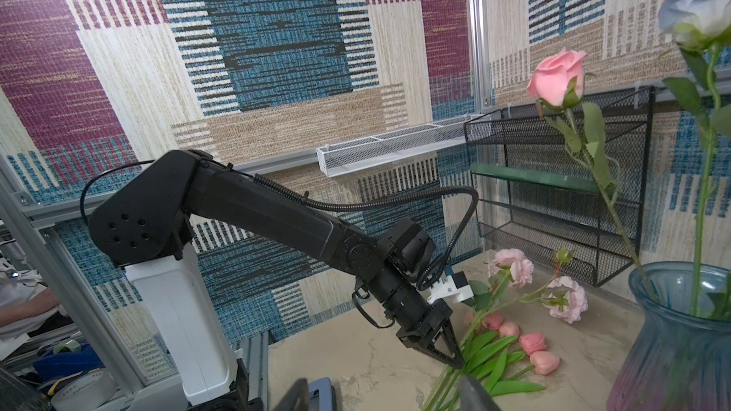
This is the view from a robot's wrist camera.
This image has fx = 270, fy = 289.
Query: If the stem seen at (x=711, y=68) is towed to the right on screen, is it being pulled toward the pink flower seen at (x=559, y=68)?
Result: No
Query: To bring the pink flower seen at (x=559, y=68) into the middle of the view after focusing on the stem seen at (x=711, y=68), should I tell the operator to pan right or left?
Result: Left
